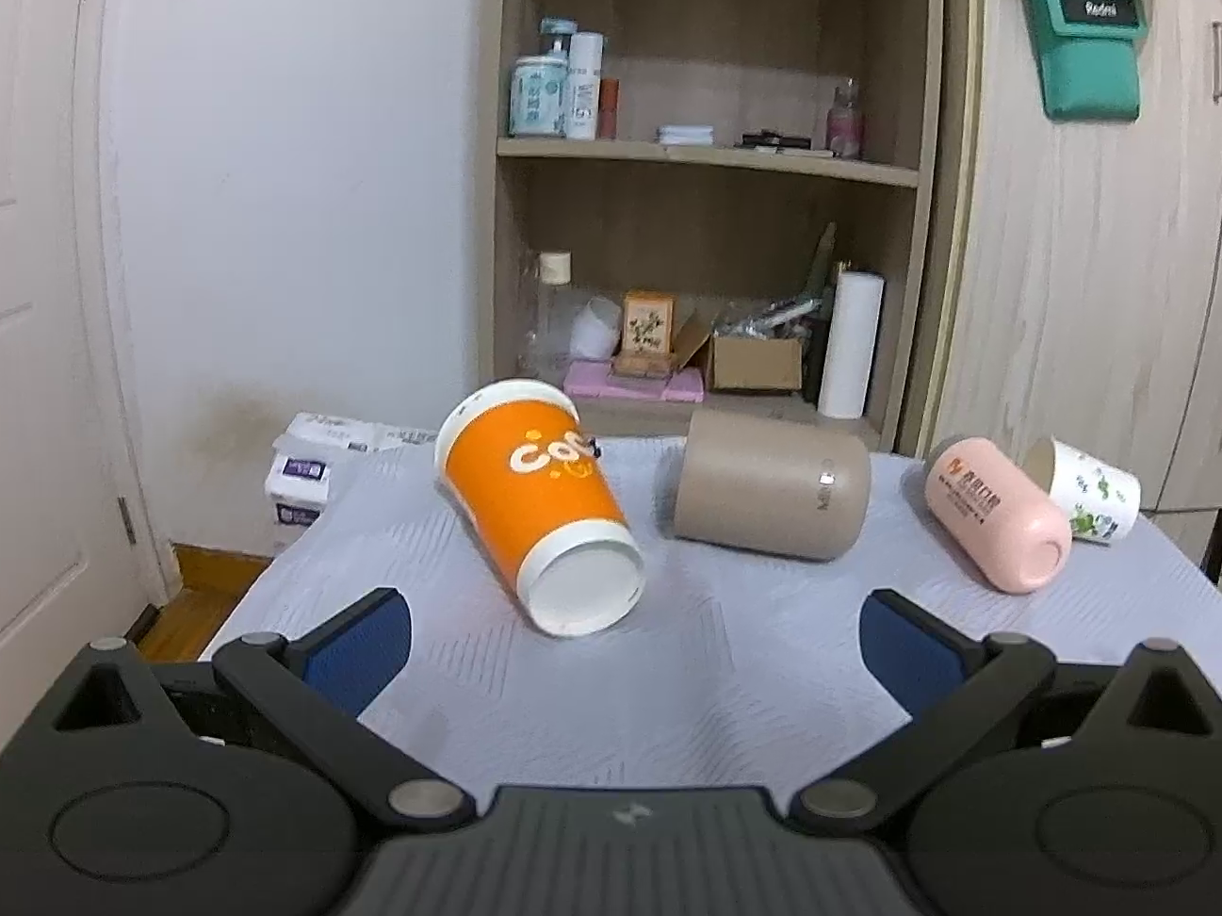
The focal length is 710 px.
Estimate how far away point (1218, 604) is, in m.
0.333
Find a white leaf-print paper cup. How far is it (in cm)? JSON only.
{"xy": [1091, 491], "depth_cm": 39.3}
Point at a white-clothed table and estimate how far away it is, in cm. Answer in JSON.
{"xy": [752, 698], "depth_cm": 28.2}
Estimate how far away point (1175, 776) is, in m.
0.050
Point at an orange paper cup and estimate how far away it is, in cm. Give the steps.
Location: (540, 505)
Edges: (477, 544), (605, 476)
Span in the image = √((605 - 477)² + (544 - 476)²) = 145 px
Actual span ≈ 7.1 cm
Depth = focal length × actual span / span in the image = 710 × 7.1 / 145 = 34.8 cm
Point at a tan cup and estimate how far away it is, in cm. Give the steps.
Location: (771, 496)
Edges: (677, 470), (869, 502)
Span in the image = √((869 - 677)² + (502 - 470)²) = 195 px
Actual span ≈ 10.4 cm
Depth = focal length × actual span / span in the image = 710 × 10.4 / 195 = 37.9 cm
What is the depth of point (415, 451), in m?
0.482
